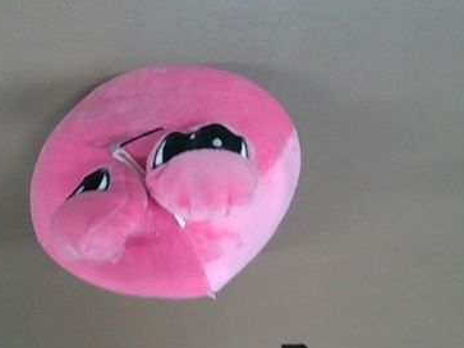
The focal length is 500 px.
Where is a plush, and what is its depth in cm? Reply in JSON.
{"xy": [164, 182], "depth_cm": 23.7}
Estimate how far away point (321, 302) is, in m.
0.448
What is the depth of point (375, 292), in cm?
44.5
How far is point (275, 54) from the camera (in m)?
0.386
